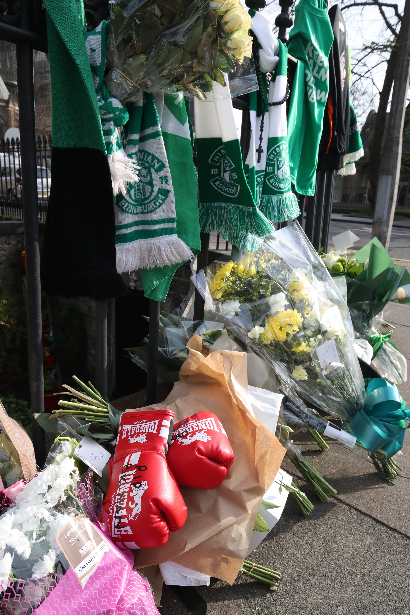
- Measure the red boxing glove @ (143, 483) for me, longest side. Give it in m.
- 0.26 m.
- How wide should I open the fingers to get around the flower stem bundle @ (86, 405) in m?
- 0.08 m.
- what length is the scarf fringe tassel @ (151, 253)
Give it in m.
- 0.16 m.
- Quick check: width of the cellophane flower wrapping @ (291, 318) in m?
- 0.29 m.
